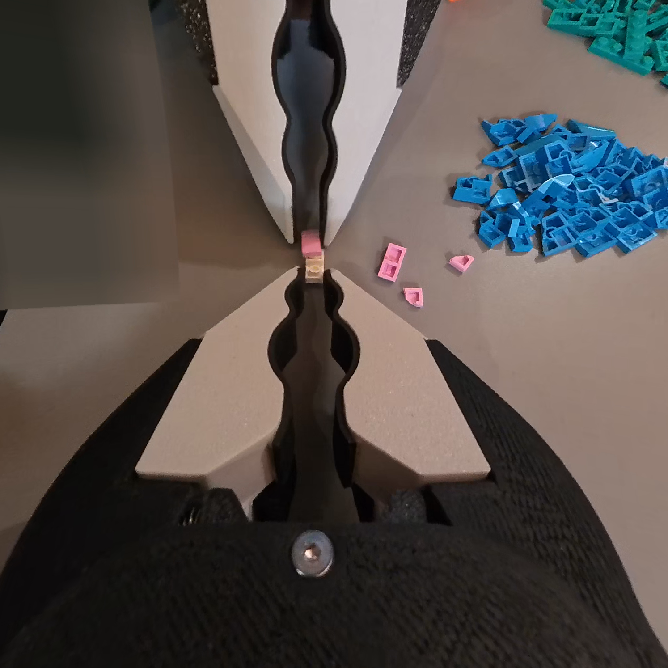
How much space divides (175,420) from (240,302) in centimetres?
8.5

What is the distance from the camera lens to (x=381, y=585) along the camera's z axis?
0.166 ft

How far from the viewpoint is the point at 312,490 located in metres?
0.138

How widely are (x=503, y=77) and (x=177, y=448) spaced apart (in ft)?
0.753

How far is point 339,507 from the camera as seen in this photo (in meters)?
0.137

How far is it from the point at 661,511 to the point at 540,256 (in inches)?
4.05

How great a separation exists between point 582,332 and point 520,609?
13.7 cm

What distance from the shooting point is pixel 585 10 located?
18.5cm

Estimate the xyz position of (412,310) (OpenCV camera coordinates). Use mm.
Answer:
(32, -11, 155)

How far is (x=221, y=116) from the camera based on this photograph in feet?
0.568

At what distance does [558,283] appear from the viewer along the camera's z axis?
0.160 m

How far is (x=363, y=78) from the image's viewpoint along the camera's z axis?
0.116 metres

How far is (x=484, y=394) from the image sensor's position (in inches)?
3.27

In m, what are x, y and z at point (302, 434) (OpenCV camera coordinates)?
(-0.013, 0.038, 0.142)

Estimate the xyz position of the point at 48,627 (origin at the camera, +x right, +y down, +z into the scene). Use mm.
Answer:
(-35, 35, 45)

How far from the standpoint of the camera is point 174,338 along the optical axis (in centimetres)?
14.8

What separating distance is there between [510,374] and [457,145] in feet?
0.367
